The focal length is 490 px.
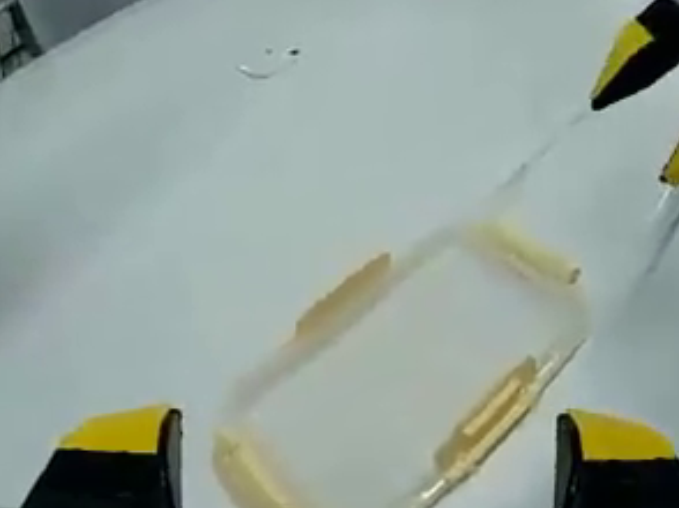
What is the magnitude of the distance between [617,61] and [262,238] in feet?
0.771

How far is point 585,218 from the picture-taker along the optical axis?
270mm

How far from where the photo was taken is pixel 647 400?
19.1cm

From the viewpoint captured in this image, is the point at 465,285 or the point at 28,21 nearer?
the point at 465,285

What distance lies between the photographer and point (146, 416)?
0.101m

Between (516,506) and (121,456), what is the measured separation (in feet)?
0.540

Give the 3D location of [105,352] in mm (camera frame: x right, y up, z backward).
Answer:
(-147, -65, -278)

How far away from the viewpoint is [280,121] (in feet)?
1.333

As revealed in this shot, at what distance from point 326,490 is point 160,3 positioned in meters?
0.889

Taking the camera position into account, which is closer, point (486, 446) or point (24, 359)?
point (486, 446)

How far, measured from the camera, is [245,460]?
20.7cm

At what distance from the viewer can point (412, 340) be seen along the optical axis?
0.803 ft

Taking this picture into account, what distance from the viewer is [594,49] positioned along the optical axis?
0.395 m

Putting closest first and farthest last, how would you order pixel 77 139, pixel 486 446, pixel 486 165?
1. pixel 486 446
2. pixel 486 165
3. pixel 77 139

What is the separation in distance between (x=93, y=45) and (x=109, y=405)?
711mm

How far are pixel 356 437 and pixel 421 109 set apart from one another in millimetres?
264

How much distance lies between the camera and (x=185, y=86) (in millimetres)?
501

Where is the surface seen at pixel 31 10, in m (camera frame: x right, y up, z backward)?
(-0.641, 0.466, -0.757)

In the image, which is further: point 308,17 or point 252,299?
point 308,17

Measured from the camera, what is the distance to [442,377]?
22.7 centimetres

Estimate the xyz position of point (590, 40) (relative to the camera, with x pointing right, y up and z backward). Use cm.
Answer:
(25.1, 20.8, -40.8)

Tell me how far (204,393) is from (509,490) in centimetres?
15.9

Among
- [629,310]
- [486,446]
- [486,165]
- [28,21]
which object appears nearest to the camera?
[486,446]
